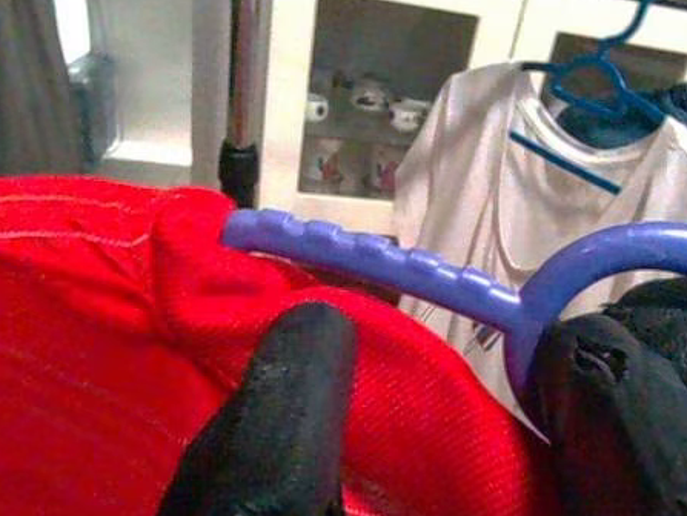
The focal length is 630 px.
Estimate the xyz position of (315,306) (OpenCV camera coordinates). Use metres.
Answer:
(-0.004, 0.008, 0.097)

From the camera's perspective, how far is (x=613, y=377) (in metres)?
0.07

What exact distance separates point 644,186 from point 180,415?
0.43m

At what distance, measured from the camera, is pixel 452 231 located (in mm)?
603

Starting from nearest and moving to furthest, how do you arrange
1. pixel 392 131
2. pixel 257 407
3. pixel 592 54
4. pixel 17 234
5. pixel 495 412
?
pixel 257 407, pixel 495 412, pixel 17 234, pixel 592 54, pixel 392 131

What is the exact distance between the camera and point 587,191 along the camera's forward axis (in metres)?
0.51

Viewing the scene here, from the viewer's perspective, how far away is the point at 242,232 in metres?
0.13

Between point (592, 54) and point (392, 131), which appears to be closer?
point (592, 54)

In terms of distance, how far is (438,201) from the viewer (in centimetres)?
62.2

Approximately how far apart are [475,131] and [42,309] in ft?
1.59

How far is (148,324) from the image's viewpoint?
0.13 metres

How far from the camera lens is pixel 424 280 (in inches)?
4.58

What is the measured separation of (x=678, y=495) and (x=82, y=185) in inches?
5.28

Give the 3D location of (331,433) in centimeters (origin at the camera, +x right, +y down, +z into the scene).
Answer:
(-0.1, 2.0, 6.9)

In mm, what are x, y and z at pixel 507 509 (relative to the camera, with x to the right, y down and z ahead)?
(25, 39, 93)

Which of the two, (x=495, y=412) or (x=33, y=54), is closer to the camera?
(x=495, y=412)

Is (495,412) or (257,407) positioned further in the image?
(495,412)

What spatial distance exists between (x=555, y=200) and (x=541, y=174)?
0.03 metres

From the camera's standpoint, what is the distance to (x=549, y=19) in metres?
0.88

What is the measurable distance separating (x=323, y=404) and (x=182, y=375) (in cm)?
6.5

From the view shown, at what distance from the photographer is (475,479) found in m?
0.10

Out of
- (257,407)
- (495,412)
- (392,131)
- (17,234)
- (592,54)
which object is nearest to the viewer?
(257,407)

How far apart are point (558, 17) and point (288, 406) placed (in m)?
0.94
